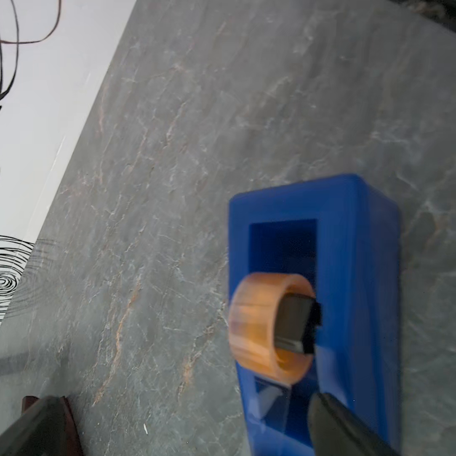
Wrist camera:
> Check whether the bright-blue tape dispenser sits less than 6 in away from the jaw tips.
yes
> In gripper-forward terms, how far away is the orange tape roll from the tips? Answer in inches. Digits only.
0.9
> How far do I need to slide sideways to line up with the orange tape roll? Answer in inches.
right: 1.0
> The orange tape roll - up or down from the gripper's centerline in the wrist image?
up
